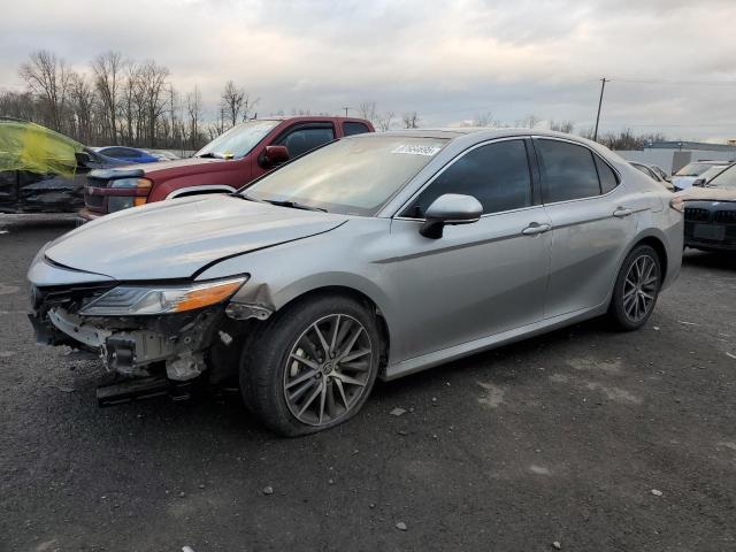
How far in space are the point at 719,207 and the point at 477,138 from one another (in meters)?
5.87

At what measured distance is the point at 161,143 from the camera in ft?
208

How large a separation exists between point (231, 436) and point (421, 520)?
1128mm

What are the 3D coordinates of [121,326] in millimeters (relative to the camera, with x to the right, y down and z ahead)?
(-1126, 228, 2721)

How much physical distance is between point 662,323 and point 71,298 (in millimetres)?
4855

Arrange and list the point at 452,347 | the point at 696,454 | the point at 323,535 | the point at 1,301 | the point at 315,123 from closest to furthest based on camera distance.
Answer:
1. the point at 323,535
2. the point at 696,454
3. the point at 452,347
4. the point at 1,301
5. the point at 315,123

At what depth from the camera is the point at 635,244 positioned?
4.79m

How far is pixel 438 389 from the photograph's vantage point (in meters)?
3.77

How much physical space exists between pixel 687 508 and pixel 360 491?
1.44 meters

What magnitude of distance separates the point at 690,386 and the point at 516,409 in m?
1.36

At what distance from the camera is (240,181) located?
6.84 metres

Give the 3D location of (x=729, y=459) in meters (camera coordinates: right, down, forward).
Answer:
(1.86, 0.95, 3.07)

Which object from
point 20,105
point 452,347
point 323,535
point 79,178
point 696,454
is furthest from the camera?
point 20,105

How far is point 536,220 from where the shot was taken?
3979 mm

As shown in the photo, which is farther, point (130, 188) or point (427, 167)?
point (130, 188)

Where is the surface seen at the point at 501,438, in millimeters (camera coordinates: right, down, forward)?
(716, 870, 3186)

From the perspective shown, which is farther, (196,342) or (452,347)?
(452,347)

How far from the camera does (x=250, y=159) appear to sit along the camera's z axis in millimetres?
6941

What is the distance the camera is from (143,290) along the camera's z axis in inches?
105

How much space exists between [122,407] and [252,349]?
107cm

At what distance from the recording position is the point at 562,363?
430 cm

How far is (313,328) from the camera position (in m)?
2.98
